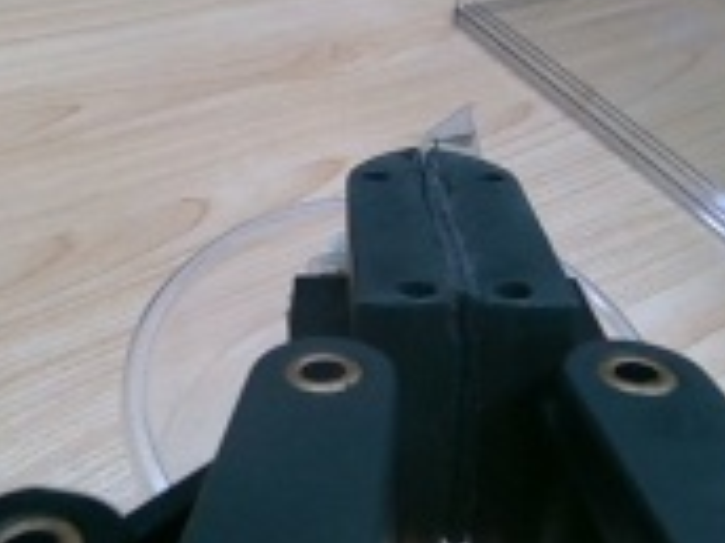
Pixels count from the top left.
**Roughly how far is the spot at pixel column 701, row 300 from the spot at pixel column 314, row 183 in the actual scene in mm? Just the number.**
123

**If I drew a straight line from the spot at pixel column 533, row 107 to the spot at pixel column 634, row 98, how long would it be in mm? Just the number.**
42

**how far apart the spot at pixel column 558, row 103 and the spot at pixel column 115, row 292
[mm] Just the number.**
182

